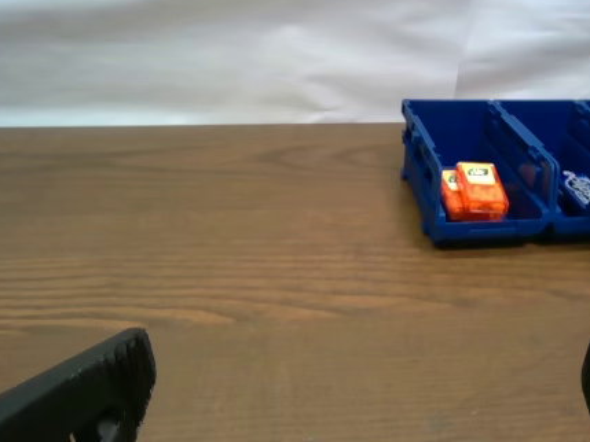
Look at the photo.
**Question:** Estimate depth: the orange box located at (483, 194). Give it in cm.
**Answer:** 38.6 cm

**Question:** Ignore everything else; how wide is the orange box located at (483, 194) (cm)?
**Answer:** 3.7 cm

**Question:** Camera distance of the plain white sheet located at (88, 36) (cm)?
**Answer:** 52.7 cm

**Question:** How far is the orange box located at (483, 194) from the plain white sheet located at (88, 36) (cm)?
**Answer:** 49.0 cm

